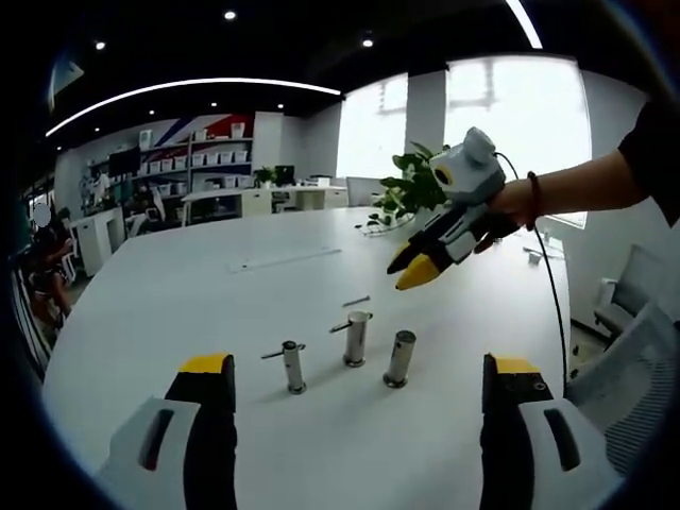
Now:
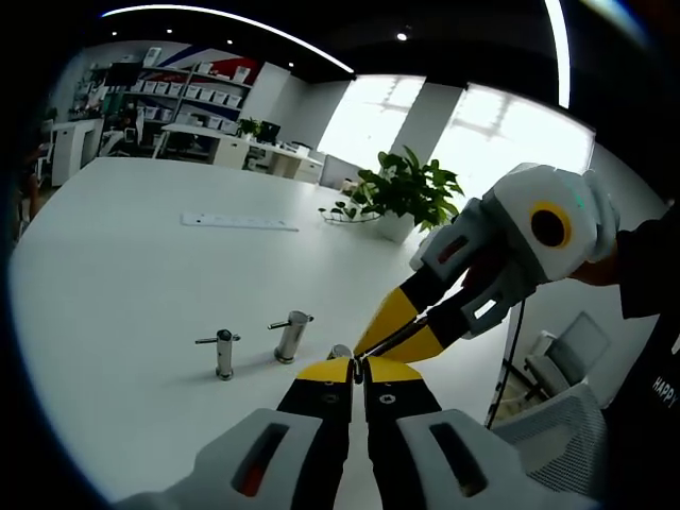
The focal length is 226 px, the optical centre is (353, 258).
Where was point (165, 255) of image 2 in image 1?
[220, 301]
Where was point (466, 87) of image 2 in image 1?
[447, 67]
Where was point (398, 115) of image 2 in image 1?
[399, 117]
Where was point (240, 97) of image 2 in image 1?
[245, 151]
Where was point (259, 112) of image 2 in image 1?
[269, 158]
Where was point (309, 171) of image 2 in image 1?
[336, 198]
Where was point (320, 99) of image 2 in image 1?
[321, 128]
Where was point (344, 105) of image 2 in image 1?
[346, 126]
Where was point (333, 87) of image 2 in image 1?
[328, 114]
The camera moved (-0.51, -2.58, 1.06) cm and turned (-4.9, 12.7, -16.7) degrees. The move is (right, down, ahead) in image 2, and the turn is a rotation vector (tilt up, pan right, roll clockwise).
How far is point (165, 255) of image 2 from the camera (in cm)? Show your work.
Match in image 1: (220, 301)
Lens distortion: too large to triangulate
Depth by eye ≈ 25.8 cm
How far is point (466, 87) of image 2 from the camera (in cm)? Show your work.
Match in image 1: (447, 67)
Lens distortion: too large to triangulate
Depth by eye ≈ 204.0 cm
